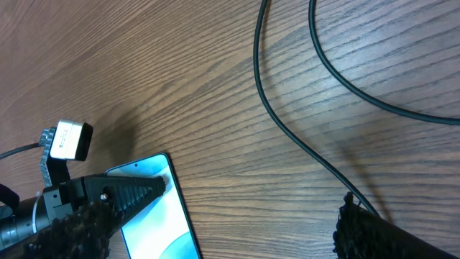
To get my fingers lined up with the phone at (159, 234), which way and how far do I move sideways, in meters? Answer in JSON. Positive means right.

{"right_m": -0.092}

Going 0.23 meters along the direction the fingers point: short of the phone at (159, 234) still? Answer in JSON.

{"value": false}

